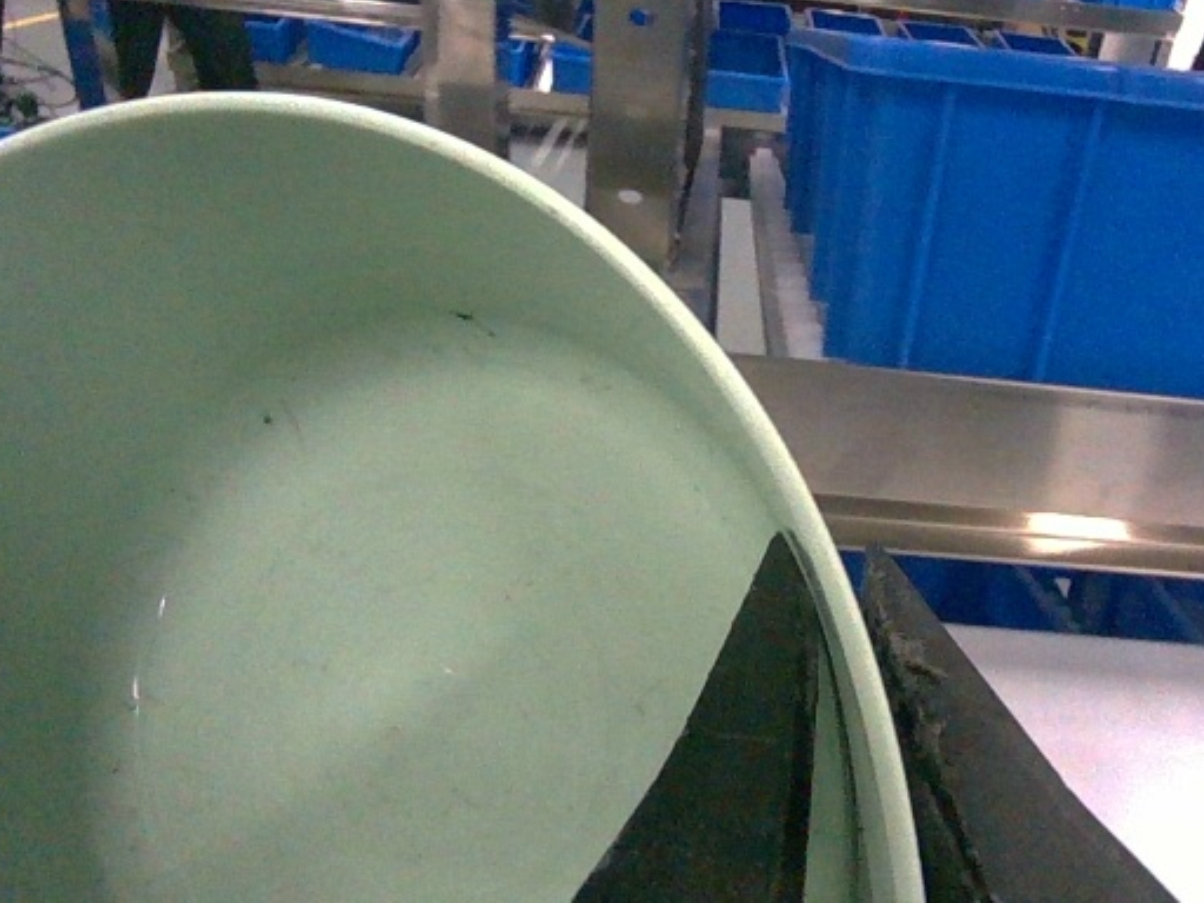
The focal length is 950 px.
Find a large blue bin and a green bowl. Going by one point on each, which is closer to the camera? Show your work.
Large blue bin: pixel (1122, 224), depth ≈ 43.4 cm
Green bowl: pixel (325, 553), depth ≈ 11.9 cm
Comparison: 11.9 < 43.4
Closer to the camera: green bowl
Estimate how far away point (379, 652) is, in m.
0.117
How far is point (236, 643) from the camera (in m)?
0.119
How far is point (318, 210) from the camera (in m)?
0.094
